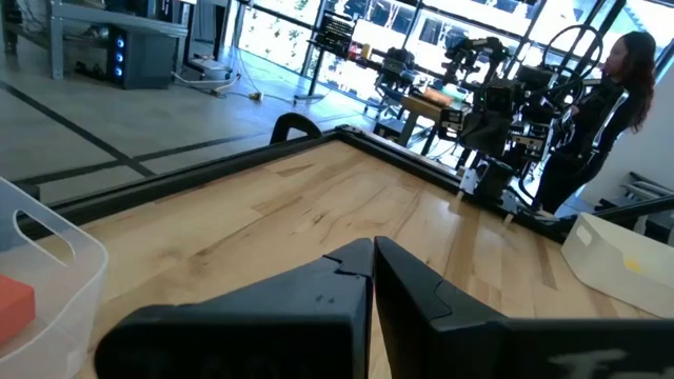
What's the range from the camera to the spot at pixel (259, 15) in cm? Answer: 447.0 cm
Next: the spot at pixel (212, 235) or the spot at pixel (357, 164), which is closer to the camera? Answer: The spot at pixel (212, 235)
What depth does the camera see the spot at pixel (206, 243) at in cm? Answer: 35.0 cm
